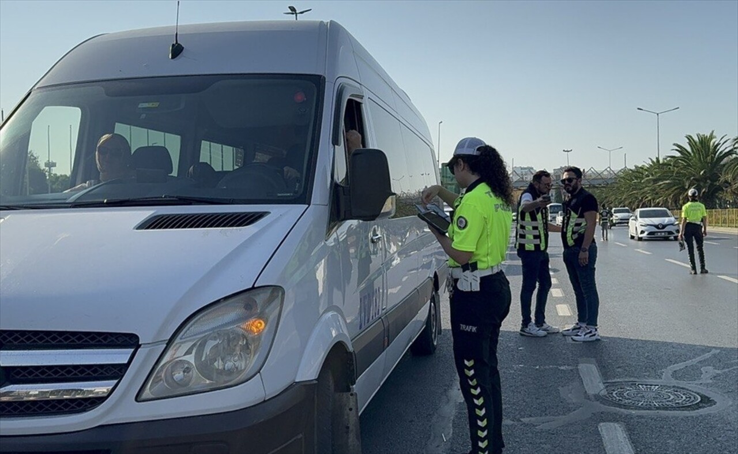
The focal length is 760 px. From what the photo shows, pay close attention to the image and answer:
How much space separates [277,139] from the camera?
4039 mm

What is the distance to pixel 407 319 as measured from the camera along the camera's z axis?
604 cm

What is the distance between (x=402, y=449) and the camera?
520cm

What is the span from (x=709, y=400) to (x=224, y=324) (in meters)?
4.76

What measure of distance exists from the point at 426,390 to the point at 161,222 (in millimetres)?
3968

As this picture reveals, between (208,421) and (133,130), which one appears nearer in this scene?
(208,421)

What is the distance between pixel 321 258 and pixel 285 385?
0.72m

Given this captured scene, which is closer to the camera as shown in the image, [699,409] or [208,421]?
[208,421]

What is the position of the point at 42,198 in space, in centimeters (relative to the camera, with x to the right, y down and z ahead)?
(-169, -15, 394)

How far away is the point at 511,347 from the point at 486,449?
4048 millimetres

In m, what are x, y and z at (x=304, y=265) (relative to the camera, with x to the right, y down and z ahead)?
(-0.28, 0.17, 3.31)

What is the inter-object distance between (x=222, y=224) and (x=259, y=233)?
8.3 inches

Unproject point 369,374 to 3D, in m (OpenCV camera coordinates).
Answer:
(0.01, 0.88, 4.56)

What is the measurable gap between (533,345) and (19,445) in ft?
21.9

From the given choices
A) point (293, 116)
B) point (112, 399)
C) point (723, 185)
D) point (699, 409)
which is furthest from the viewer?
point (723, 185)

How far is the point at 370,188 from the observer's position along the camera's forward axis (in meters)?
3.78

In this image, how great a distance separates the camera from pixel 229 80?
4.29m

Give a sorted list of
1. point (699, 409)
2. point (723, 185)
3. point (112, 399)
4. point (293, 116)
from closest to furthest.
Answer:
1. point (112, 399)
2. point (293, 116)
3. point (699, 409)
4. point (723, 185)

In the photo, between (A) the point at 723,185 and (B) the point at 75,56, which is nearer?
(B) the point at 75,56

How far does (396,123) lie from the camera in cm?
648

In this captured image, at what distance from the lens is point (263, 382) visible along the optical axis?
2.90 meters

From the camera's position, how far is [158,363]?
2.75 metres

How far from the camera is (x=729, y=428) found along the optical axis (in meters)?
5.37
